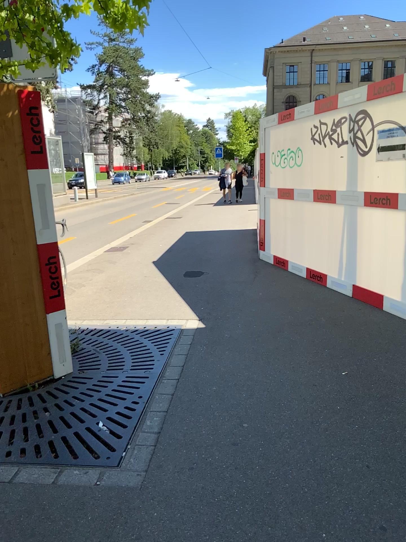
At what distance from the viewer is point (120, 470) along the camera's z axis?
2225 millimetres

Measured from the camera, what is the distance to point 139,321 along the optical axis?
4.41 meters

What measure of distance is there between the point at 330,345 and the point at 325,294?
4.69 ft

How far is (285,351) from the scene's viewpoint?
3.54m

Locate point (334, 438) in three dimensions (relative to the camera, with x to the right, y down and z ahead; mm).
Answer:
(689, 892, 2383)

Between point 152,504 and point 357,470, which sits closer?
point 152,504

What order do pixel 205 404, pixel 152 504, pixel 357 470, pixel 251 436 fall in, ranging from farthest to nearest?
1. pixel 205 404
2. pixel 251 436
3. pixel 357 470
4. pixel 152 504

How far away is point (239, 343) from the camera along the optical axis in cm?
378

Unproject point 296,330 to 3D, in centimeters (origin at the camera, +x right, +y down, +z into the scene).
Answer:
(81, 54, 396)

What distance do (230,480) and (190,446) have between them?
338 millimetres

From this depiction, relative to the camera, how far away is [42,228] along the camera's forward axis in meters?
3.12

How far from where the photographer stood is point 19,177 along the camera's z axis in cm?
292

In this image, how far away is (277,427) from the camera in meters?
2.50

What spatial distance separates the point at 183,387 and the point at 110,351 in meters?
1.00

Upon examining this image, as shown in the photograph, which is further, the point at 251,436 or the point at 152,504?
the point at 251,436

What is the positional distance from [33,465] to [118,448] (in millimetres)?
429

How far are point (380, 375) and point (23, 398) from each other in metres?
2.42

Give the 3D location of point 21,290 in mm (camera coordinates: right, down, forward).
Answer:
(-1236, 140, 3047)

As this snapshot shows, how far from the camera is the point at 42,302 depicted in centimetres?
320

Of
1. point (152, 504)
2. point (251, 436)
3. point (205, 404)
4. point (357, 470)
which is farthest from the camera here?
point (205, 404)

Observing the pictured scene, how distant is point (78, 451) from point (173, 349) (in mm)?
1442

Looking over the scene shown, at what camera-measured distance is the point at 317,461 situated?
2.20 meters
